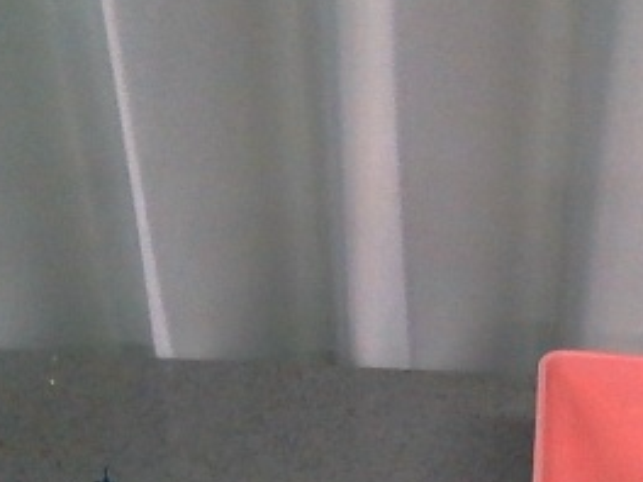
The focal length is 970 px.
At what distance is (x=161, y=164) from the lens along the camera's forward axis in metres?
0.617

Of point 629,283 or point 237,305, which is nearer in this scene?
point 629,283

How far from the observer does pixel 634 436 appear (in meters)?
0.480

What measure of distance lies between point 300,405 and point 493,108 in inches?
8.74

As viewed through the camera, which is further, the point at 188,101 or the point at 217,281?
the point at 217,281

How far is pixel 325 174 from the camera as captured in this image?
0.629 metres

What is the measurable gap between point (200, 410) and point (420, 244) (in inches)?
6.86

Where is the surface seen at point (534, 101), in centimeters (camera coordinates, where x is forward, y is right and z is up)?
(57.8, 12.9, 8.4)

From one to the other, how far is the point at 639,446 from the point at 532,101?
21.6 cm

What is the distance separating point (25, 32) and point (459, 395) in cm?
35.2

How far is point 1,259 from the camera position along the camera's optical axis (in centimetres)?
68.7

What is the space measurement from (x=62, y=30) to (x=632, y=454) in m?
0.421

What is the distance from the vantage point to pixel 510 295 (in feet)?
2.099

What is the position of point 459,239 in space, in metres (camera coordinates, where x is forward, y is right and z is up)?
(0.618, 0.089, 0.001)

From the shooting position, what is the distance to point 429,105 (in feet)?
1.891

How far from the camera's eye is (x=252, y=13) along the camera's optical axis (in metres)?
0.590

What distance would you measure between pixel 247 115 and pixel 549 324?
244mm

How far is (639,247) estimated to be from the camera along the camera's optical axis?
594mm

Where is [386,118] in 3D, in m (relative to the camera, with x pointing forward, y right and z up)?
(0.583, 0.040, 0.073)

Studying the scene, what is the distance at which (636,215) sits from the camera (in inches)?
22.99
